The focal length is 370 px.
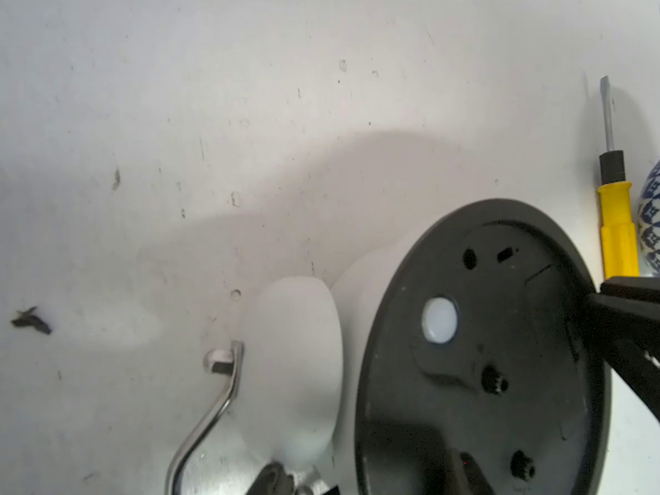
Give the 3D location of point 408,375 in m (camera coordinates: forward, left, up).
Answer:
(0.107, -0.022, -0.034)

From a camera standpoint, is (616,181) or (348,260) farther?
(616,181)

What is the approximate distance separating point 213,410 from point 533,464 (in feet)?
0.35

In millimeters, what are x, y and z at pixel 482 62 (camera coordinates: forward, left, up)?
(205, -81, 93)

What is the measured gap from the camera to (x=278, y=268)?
13.3 centimetres

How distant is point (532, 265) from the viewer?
13.8 centimetres

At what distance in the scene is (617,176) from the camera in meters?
0.25

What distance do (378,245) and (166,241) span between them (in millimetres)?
83

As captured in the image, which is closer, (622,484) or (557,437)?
(557,437)

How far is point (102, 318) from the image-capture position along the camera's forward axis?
0.341 feet

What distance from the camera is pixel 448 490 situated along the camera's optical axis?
0.09m

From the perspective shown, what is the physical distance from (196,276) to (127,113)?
5.1 cm

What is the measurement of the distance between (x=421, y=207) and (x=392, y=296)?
0.08 m

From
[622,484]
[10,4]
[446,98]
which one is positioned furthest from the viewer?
[622,484]

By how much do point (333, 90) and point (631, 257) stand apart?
0.23 metres

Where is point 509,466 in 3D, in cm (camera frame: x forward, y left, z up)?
(12.4, -5.7, -6.6)

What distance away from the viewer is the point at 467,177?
19.2 centimetres

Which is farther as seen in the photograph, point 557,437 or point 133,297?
point 557,437

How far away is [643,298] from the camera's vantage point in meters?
0.13

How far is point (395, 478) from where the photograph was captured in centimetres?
10.1

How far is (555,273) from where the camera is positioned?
14.4 centimetres

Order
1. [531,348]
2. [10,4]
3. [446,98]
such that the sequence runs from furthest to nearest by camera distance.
[446,98], [531,348], [10,4]

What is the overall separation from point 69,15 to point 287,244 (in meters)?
0.09
